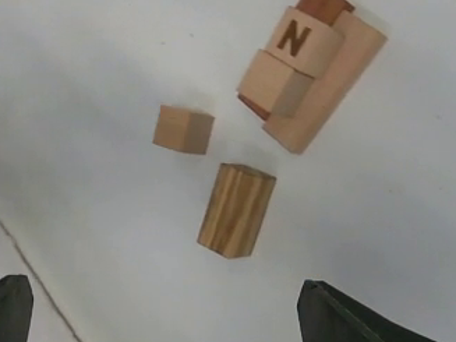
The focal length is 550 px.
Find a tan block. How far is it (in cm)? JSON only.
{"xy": [304, 42], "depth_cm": 31.8}
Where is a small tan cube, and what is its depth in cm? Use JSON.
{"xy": [183, 129], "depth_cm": 39.3}
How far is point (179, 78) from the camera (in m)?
0.431
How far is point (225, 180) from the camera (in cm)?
37.0
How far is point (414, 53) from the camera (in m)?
0.321
